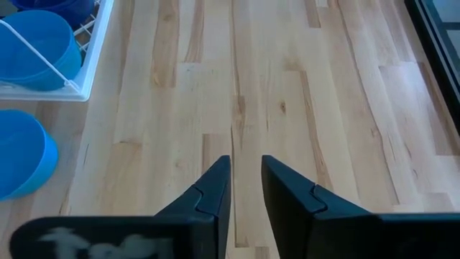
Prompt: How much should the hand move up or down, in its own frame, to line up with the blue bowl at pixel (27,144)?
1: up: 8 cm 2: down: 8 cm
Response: 2

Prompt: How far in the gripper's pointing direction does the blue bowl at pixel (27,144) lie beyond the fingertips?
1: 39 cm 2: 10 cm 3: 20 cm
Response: 3

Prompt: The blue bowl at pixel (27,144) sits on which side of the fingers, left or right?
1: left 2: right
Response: 1

